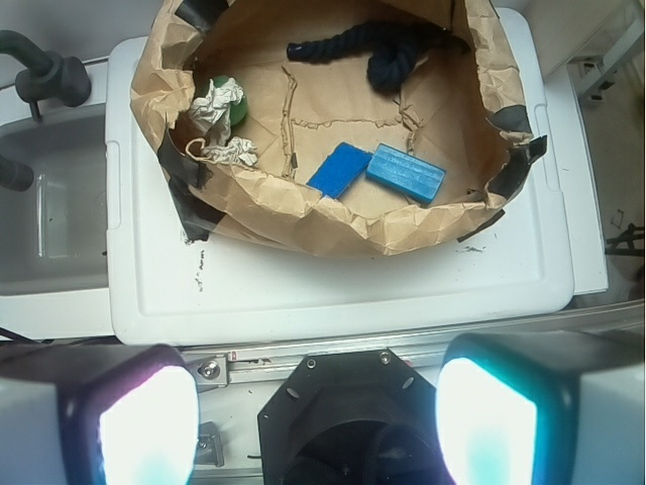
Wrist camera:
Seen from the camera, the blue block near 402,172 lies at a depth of 28.1 centimeters.
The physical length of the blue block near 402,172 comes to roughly 6.1 centimeters.
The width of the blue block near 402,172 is 3.1 centimeters.
